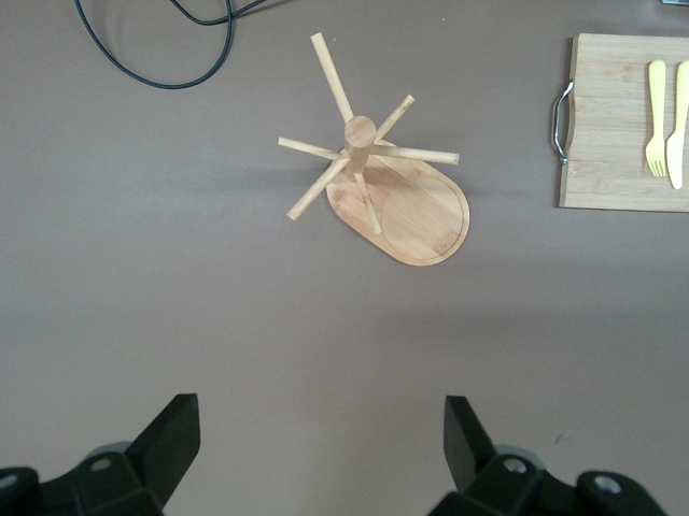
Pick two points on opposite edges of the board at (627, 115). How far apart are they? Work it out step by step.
True span ≈ 23.8 cm
Edges: (624, 208), (631, 36)
Span in the image = √((631 − 624)² + (208 − 36)²) = 172 px
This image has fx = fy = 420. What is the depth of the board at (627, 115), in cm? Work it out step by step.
Distance = focal length × true span / span in the image = 420 × 23.8 / 172 = 58.1 cm
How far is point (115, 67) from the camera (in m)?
0.585
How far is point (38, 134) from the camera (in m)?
0.591
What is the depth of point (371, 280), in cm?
61.8
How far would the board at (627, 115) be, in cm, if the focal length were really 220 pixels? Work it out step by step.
Distance = focal length × true span / span in the image = 220 × 23.8 / 172 = 30.4 cm
